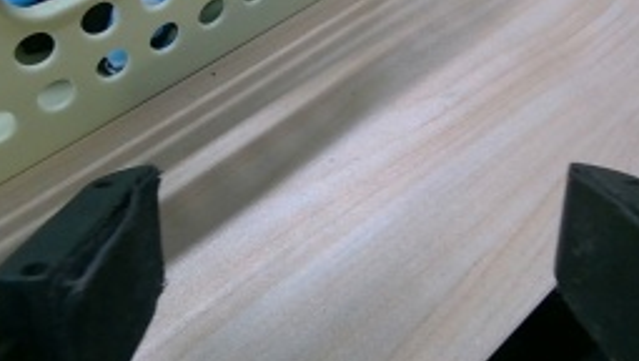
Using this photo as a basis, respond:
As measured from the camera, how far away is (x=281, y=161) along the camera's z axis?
14.8cm

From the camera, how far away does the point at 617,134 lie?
6.56 inches

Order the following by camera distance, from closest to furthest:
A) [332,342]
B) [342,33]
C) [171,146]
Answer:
[332,342], [171,146], [342,33]

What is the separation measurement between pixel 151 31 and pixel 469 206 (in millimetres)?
94

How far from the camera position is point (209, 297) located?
5.02 inches

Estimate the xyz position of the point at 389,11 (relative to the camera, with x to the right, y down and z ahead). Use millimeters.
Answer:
(24, -57, 182)

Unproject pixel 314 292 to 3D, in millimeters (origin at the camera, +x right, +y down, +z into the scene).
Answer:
(-1, 26, 131)

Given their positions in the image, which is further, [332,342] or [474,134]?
[474,134]

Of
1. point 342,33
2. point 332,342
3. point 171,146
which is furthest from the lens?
point 342,33

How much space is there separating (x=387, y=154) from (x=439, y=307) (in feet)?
0.145

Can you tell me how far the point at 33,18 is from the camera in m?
0.103

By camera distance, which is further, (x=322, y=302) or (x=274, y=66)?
(x=274, y=66)

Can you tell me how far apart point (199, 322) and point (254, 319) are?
12mm

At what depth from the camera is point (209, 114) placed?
153 millimetres

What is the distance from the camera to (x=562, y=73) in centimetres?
17.7

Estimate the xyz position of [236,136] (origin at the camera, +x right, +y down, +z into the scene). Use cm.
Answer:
(-2.3, -1.2, 15.0)

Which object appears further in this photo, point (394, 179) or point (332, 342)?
point (394, 179)

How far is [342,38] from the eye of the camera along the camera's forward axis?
0.173 m

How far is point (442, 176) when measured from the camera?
5.96 inches

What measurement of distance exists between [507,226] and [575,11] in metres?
0.097

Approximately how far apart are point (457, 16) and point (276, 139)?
3.22 inches

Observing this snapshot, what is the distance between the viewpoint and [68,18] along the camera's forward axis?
110 mm

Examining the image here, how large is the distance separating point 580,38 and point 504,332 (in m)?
0.111
